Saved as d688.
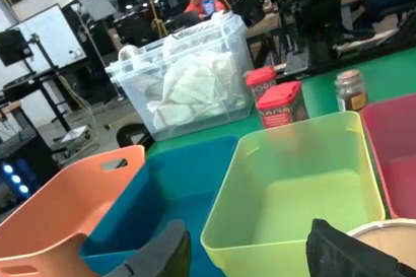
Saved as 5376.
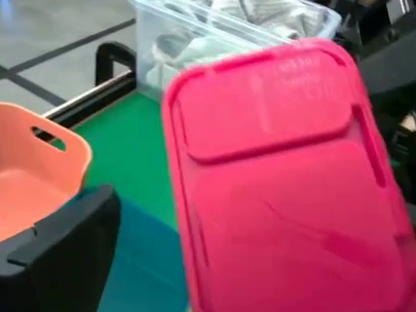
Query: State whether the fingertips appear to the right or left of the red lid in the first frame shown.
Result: Left
